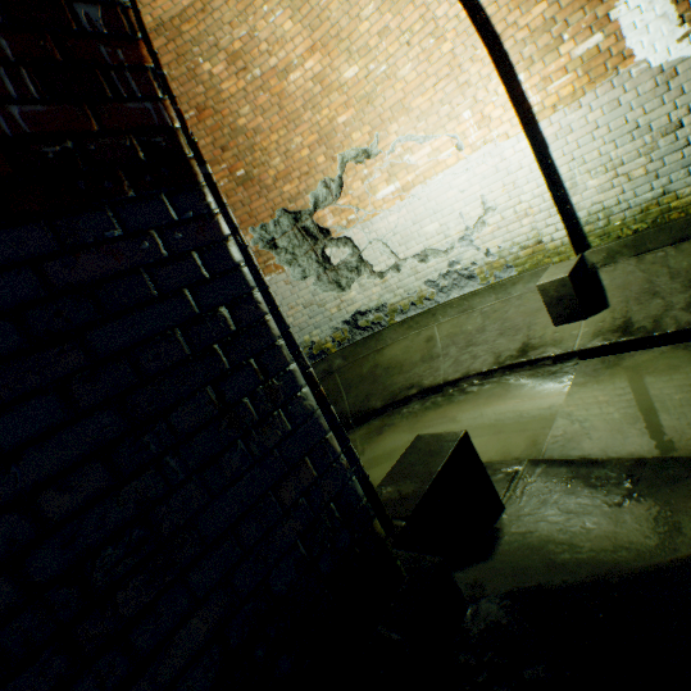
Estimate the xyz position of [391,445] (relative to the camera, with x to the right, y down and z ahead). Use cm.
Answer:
(48, 102, 427)

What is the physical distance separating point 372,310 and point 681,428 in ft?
14.1

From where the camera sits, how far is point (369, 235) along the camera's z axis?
600 centimetres

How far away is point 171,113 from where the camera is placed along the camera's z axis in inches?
49.7

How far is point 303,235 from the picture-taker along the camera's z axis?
6.16m

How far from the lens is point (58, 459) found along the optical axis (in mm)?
943

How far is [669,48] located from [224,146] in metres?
5.01

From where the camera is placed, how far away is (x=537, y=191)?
4.58 meters

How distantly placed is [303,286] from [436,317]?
6.87ft

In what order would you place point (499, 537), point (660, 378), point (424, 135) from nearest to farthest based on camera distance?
point (499, 537), point (660, 378), point (424, 135)

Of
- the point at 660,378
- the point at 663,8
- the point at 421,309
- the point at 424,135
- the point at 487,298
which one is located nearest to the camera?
the point at 660,378

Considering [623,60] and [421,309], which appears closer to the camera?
[623,60]

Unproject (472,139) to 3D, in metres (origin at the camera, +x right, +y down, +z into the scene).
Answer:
(1.57, -2.55, 4.88)

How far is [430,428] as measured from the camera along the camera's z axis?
419 cm

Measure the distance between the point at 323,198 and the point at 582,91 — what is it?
339cm

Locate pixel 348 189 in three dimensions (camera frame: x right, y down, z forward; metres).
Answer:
(0.04, -2.28, 5.82)

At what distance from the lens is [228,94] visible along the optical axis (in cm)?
499

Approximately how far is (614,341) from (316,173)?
4.33m

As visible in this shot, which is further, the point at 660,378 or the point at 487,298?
the point at 487,298

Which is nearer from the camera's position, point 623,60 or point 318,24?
point 623,60

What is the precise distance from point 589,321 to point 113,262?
14.6ft

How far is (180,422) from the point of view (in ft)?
3.71

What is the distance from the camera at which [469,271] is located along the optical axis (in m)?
5.63
